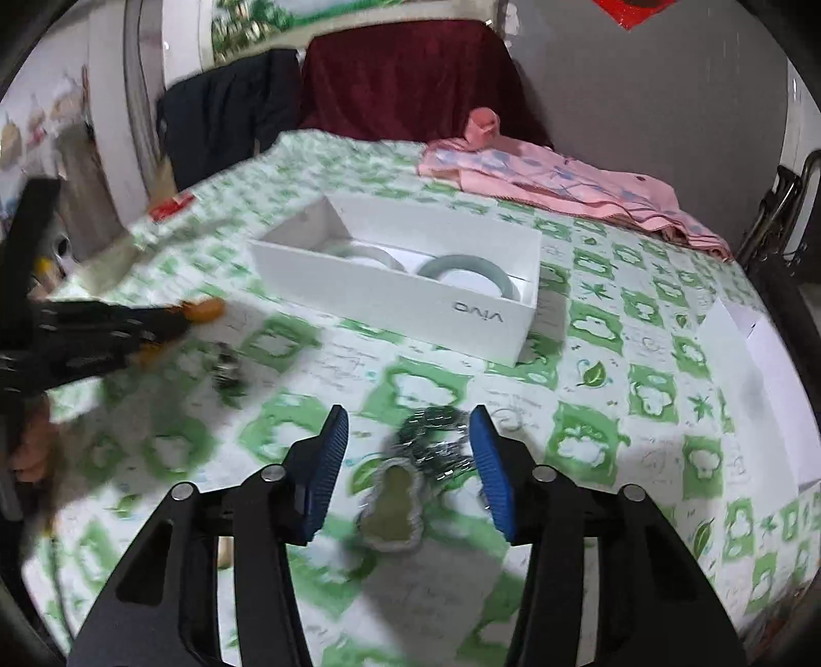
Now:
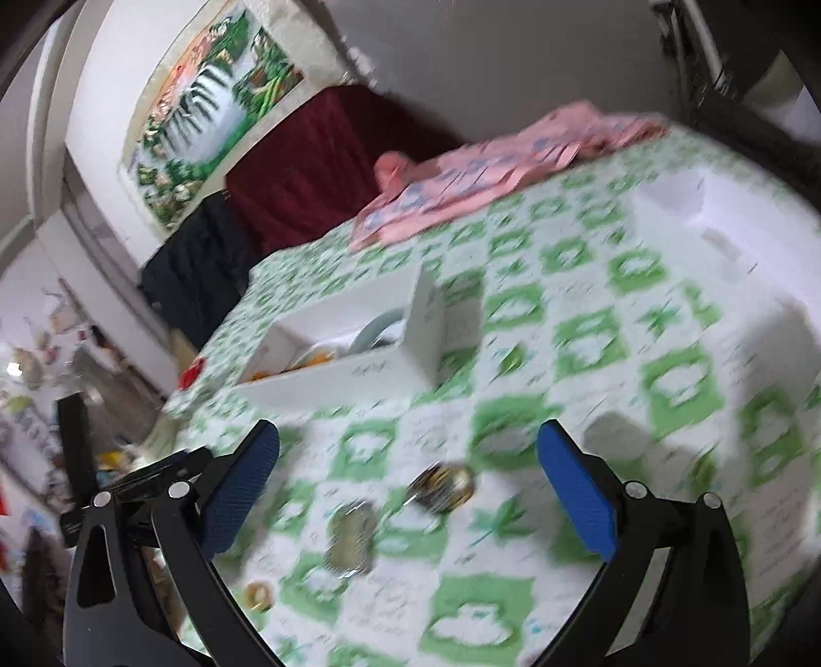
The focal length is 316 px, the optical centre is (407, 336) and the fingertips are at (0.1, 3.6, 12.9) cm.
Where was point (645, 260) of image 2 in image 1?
[698, 353]
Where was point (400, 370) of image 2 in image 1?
[507, 331]
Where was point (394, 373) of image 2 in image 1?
[496, 330]
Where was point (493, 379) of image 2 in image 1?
[577, 385]
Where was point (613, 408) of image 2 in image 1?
[664, 458]
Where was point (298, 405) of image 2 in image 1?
[323, 301]
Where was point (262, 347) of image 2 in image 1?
[303, 214]
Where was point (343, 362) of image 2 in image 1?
[444, 287]
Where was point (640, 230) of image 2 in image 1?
[696, 327]
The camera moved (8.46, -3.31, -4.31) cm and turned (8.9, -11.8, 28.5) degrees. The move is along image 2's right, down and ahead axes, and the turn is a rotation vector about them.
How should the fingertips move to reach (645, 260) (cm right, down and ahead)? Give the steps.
In image 1: (698, 353)
Lens distortion: too large to triangulate
Depth ≈ 17.4 cm
Right of the camera ≈ 17.0 cm
Down from the camera ≈ -5.4 cm
From the fingertips = (right, down, depth) − fingertips = (17.0, -5.4, 17.4) − (0.1, 3.6, 12.9) = (16.9, -9.0, 4.5) cm
Between the fingers? no
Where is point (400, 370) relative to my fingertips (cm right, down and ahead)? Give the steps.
In image 1: (507, 331)
Lens distortion: small
Corrected for the turn = (507, 331) rotated by (-8.9, 11.8, -28.5) degrees = (578, 312)
Disparity in x = 578 − 400 = 178 px
Pixels from centre = 578 − 407 = 171 px
Depth = (focal length × move right − pixels from centre × move ahead) / disparity = (316 × 8.46 − 171 × (-4.31)) / 178 = (2673.36 − (-737.01)) / 178 = 3410.37 / 178 = 19.2 cm
Right of the camera = (x − centre x) × depth / focal length = (400 − 407) × 19.2 / 316 = -0.4 cm
Down from the camera = (y − centre y) × depth / focal length = (370 − 336) × 19.2 / 316 = 2.1 cm
From the fingertips = (right, down, depth) − fingertips = (-0.4, 2.1, 19.2) − (0.1, 3.6, 12.9) = (-0.5, -1.5, 6.3) cm
Between the fingers? no
